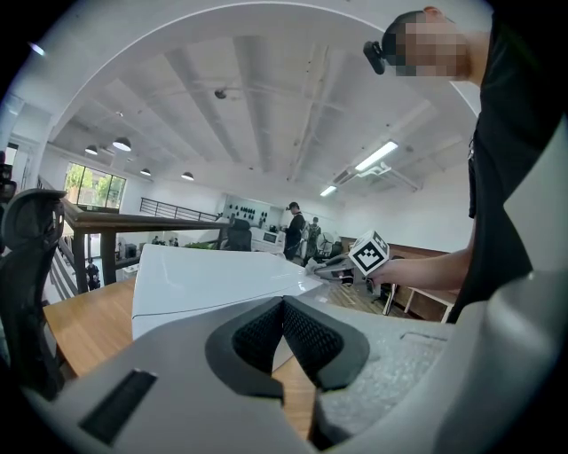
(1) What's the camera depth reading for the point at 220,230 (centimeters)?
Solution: Looks like 172 cm.
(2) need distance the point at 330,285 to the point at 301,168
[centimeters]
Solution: Somewhere around 508 cm.
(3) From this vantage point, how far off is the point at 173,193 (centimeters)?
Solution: That's 536 cm.
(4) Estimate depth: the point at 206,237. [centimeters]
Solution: It's 412 cm away.
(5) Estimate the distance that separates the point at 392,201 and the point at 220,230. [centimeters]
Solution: It comes to 444 cm.
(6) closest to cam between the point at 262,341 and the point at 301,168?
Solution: That's the point at 262,341.
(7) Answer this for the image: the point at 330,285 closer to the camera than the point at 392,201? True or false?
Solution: true
